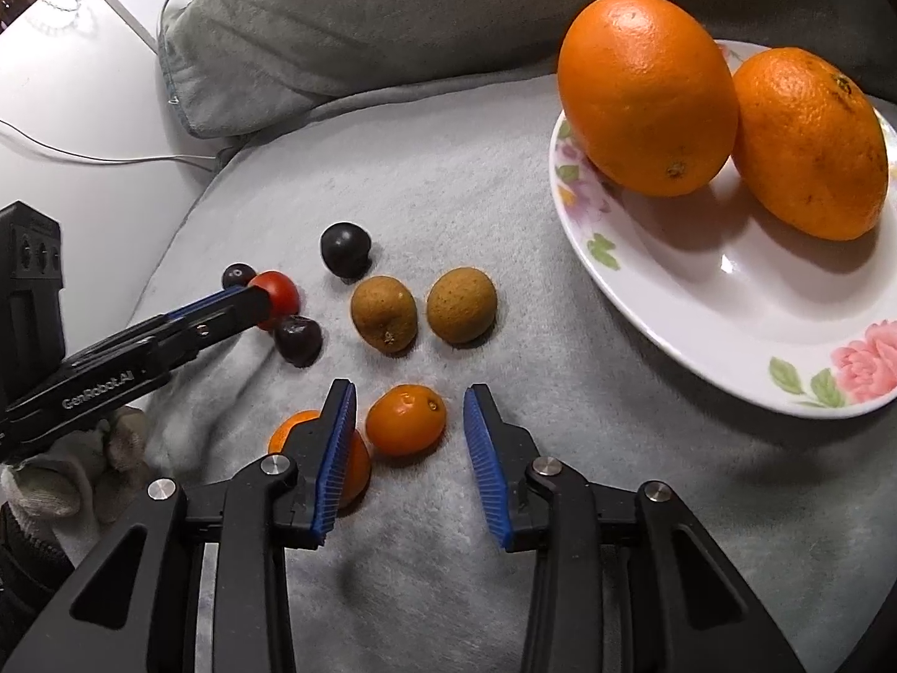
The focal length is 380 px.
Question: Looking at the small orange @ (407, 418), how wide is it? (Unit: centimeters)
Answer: My estimate is 2.7 centimeters.

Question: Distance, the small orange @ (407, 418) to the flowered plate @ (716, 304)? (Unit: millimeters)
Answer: It's about 108 millimeters.

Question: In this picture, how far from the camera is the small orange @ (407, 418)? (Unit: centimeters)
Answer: Roughly 11.9 centimeters.

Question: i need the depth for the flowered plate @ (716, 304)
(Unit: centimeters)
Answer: Depth: 9.0 centimeters.

